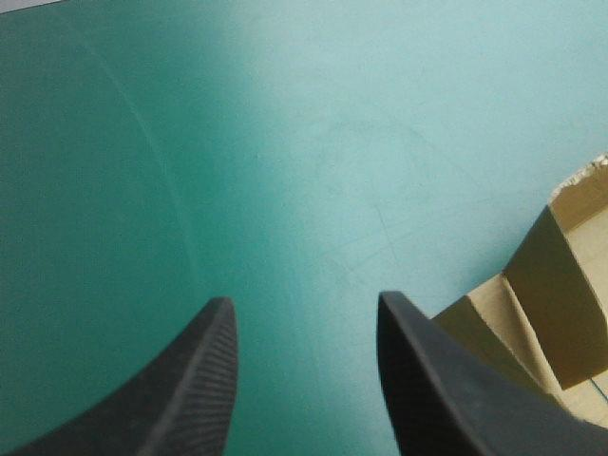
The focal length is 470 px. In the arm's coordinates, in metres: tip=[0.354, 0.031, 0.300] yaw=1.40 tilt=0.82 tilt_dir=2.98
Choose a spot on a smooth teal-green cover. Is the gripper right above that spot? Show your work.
Smooth teal-green cover: at (296, 159)
Spot straight below the gripper: (309, 395)
Gap right in the picture: about -0.004 m
Gap up in the picture: about 0.189 m
Picture right, in the arm's axes = (cos(yaw), sin(yaw)) = (cos(1.40), sin(1.40)) = (0.170, 0.985)
Picture up, in the arm's axes = (-sin(yaw), cos(yaw)) = (-0.985, 0.170)
Move = gap right * picture right + gap up * picture up = -0.004 * (0.170, 0.985) + 0.189 * (-0.985, 0.170) = (-0.187, 0.028) m
Goal = tip + move = (0.354, 0.031) + (-0.187, 0.028) = (0.167, 0.059) m
Distance to move = sqrt((-0.187)^2 + 0.028^2) = 0.189 m
Lined up (within 0.02 m)? 0.189 >= 0.02, so no
